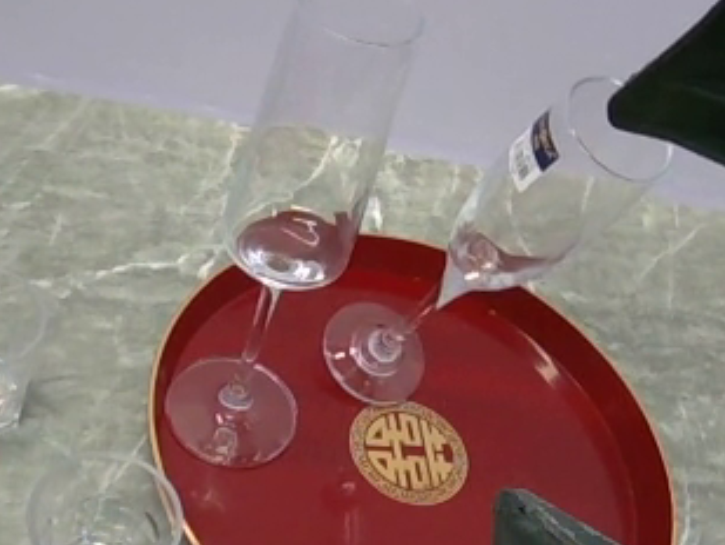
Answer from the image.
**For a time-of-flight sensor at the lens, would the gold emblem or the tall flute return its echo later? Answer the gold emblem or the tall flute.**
The gold emblem.

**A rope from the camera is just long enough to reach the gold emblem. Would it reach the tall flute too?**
Yes.

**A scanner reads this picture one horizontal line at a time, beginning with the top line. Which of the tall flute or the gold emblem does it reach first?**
The tall flute.

